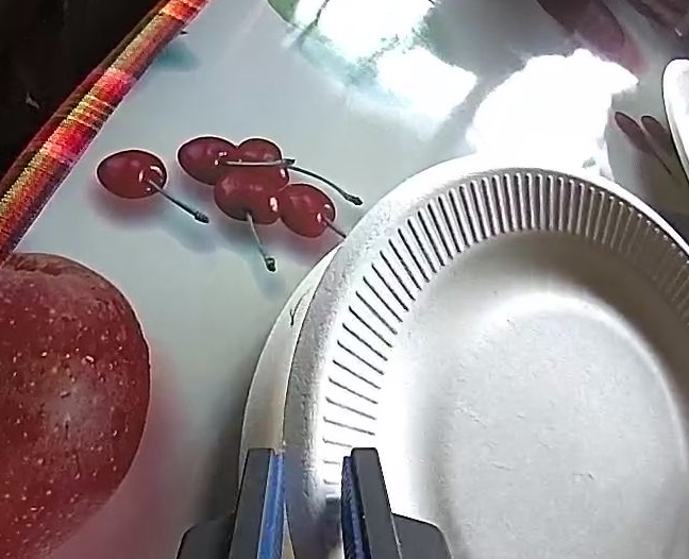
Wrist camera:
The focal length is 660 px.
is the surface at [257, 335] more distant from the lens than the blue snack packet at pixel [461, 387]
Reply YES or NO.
No blue snack packet in this image

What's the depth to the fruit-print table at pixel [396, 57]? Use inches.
Around 9.8 in

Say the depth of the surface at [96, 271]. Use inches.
Around 6.2 in

